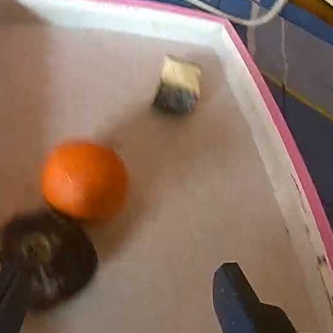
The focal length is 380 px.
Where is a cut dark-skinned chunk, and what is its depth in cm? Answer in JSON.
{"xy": [177, 84], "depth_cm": 21.6}
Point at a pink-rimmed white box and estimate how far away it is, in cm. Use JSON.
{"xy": [271, 108], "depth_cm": 22.7}
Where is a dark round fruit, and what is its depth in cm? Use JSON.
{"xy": [41, 259], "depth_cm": 13.9}
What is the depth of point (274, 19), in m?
0.383
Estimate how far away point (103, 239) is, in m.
0.175
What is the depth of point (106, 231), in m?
0.178
